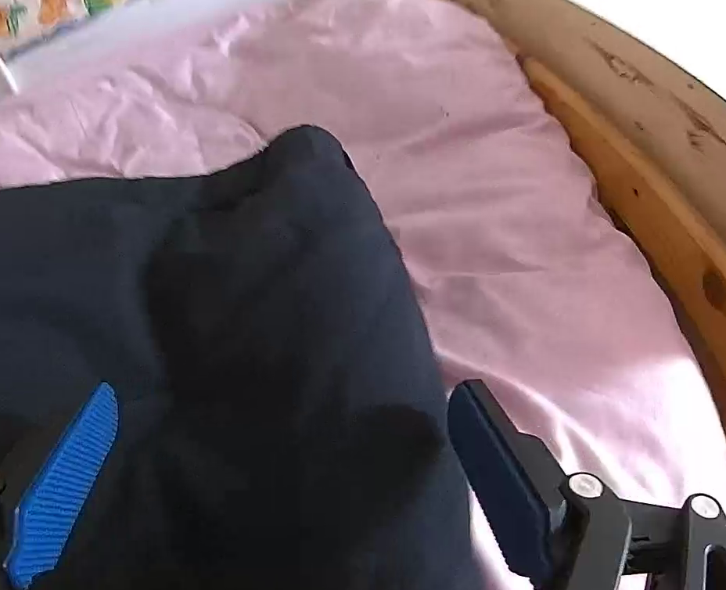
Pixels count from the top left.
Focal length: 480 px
- Depth check: is the surface at (x=424, y=369) in front of the surface at (x=564, y=163) from the camera's point of view? Yes or no?
= Yes.
- depth of the surface at (x=468, y=359)
Use mm.
= 284
- how much farther is the surface at (x=104, y=161) compared to the surface at (x=477, y=476)
Use mm.
= 406
